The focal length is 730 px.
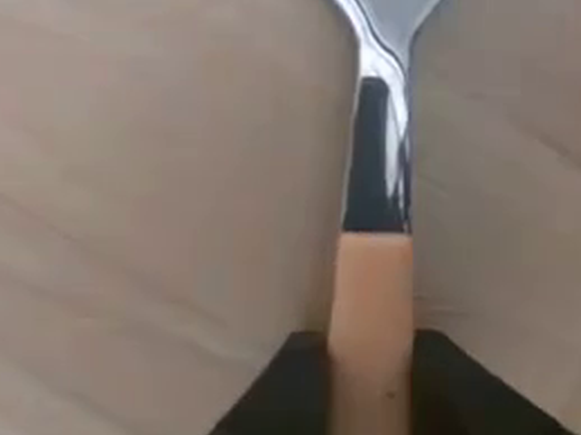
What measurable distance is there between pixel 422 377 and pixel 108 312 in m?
0.045

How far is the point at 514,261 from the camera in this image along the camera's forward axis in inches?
3.98

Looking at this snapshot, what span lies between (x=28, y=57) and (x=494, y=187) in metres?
0.064

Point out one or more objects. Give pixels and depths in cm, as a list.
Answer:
- fork (371, 104): 9.5 cm

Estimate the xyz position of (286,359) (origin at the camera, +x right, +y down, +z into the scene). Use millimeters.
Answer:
(0, 17, 86)

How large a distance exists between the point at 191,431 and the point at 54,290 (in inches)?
1.12

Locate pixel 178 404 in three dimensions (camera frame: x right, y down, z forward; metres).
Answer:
(-0.016, 0.027, 0.106)

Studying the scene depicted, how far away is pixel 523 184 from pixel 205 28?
47 mm

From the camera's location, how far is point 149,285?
4.02 inches

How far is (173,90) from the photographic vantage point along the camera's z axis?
0.096 metres

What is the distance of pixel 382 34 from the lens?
3.68 inches

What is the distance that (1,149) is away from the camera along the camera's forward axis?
3.86 inches

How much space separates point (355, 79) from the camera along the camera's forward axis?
0.096m

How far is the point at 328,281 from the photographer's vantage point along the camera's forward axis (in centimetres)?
10.2

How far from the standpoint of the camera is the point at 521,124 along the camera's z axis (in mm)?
97
